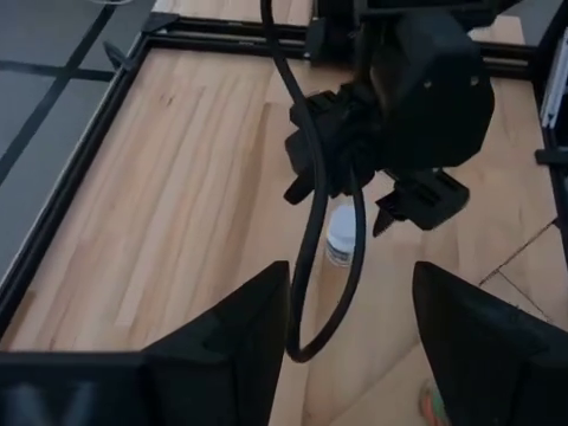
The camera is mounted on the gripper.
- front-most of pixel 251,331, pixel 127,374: pixel 127,374
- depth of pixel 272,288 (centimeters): 9
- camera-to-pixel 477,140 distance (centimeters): 22
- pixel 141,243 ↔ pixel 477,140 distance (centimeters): 47
